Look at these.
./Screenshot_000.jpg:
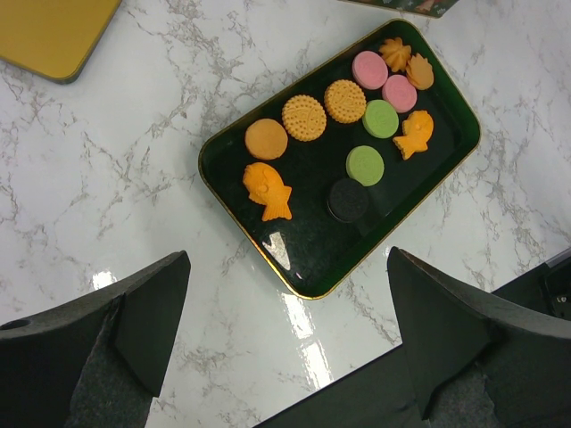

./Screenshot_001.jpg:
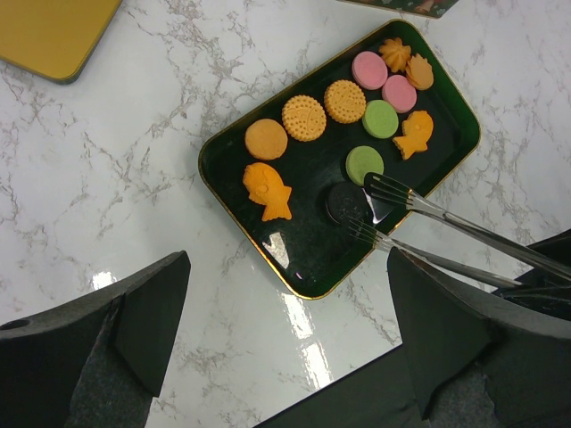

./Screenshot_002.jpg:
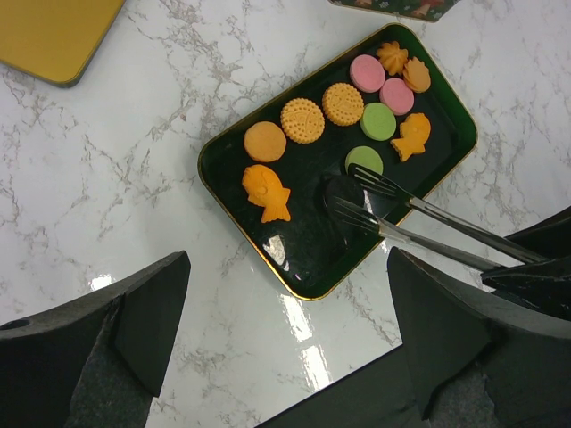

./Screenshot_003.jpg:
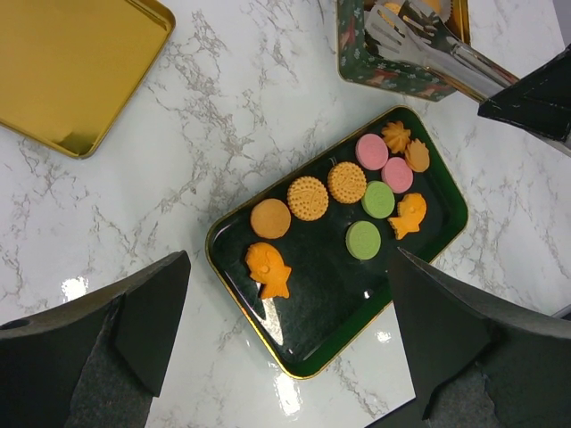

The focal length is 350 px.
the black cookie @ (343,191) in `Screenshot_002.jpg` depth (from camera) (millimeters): 375
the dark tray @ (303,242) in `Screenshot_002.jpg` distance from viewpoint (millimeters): 355
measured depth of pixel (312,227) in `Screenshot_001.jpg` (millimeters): 357
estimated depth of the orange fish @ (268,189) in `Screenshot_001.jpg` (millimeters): 329
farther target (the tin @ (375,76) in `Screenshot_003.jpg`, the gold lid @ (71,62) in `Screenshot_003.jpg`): tin
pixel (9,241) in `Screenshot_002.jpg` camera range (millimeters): 276
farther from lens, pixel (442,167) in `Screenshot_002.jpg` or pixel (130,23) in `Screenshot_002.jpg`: pixel (442,167) in `Screenshot_002.jpg`
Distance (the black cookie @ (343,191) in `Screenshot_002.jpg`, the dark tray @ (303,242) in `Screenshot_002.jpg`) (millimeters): 71
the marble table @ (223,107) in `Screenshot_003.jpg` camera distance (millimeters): 364
